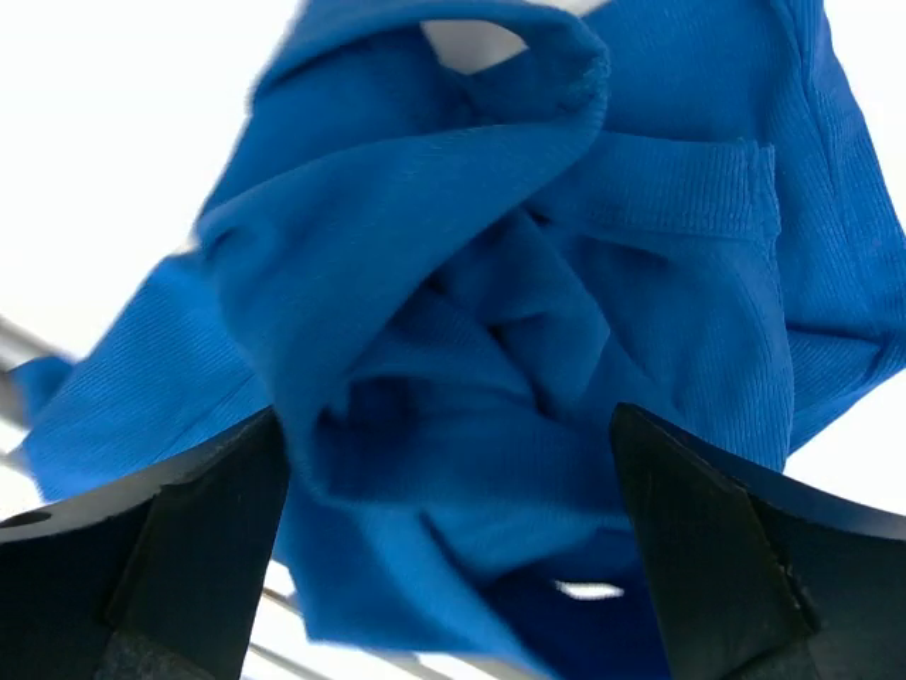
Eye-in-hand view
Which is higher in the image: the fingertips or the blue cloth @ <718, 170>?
the blue cloth @ <718, 170>

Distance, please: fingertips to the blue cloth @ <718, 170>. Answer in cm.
9.8 centimetres

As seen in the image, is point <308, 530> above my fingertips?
no

